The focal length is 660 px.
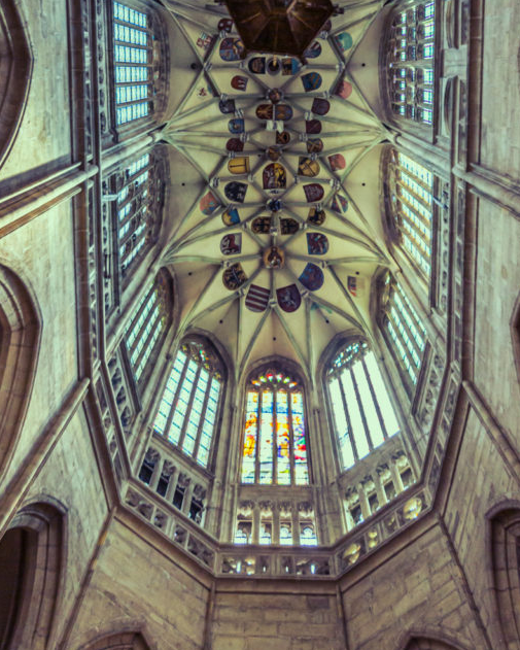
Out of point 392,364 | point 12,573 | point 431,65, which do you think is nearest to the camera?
point 12,573

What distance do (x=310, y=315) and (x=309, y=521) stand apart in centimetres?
790

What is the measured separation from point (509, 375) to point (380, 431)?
7975 millimetres

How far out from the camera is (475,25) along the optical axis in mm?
10186

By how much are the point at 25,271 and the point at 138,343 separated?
8274 mm

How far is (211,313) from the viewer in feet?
72.8

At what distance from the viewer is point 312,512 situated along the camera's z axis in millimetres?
16594

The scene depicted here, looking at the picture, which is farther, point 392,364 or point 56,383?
point 392,364

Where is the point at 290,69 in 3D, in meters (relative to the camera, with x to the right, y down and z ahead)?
(0.99, -8.21, 20.30)

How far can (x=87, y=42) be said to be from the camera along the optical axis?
36.2 feet

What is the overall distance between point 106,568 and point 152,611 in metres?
1.13

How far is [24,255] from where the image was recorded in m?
8.98

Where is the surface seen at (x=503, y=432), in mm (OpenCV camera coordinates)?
(3569, 1546, 9840)

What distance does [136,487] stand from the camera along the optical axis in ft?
45.7

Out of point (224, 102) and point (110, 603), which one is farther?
point (224, 102)

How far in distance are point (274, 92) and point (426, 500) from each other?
530 inches

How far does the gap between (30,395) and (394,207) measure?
13043 mm

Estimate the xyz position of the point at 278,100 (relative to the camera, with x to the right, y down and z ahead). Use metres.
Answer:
(0.60, -7.34, 20.77)

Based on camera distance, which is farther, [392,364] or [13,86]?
[392,364]

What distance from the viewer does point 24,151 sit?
8924 millimetres

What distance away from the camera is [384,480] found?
1567cm

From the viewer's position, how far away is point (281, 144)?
21.5 m

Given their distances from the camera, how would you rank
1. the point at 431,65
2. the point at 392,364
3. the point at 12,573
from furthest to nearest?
the point at 392,364, the point at 431,65, the point at 12,573
